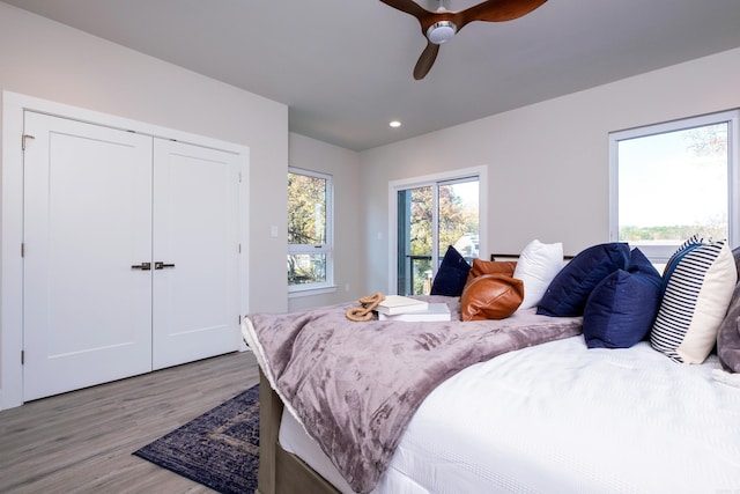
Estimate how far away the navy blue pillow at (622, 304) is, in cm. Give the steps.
Edge pixels: (632, 249), (632, 346)
Physical size: about 35.6 cm
Size in pixels = 346 - 249 = 97 px
Focal length: about 340 px
Depth = focal length * physical size / size in pixels = 340 * 35.6 / 97 = 124.8 cm
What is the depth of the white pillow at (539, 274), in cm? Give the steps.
Edge pixels: (562, 243), (519, 307)
Physical size: about 43.5 cm
Size in pixels = sqrt((562 - 519)^2 + (307 - 243)^2) = 77 px
Depth = focal length * physical size / size in pixels = 340 * 43.5 / 77 = 192.1 cm
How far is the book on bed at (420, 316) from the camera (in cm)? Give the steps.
Edge pixels: (378, 313), (450, 313)
Physical size: about 30.6 cm
Size in pixels = 450 - 378 = 72 px
Depth = focal length * physical size / size in pixels = 340 * 30.6 / 72 = 144.5 cm
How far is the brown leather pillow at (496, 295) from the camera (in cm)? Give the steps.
Edge pixels: (460, 298), (523, 298)
Physical size: about 27.6 cm
Size in pixels = 523 - 460 = 63 px
Depth = focal length * physical size / size in pixels = 340 * 27.6 / 63 = 149.0 cm
